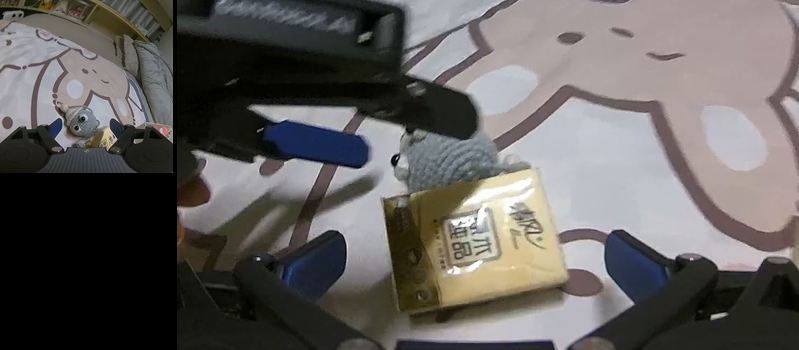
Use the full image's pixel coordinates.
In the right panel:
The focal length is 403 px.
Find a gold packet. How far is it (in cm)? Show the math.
Position in the image: (476, 240)
Edges: (390, 257), (553, 221)
Span in the image = √((553 - 390)² + (257 - 221)²) = 167 px
True span ≈ 7.2 cm
Depth = focal length · true span / span in the image = 403 · 7.2 / 167 = 17.4 cm
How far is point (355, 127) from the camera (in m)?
0.281
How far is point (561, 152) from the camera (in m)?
0.239
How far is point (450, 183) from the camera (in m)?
0.188
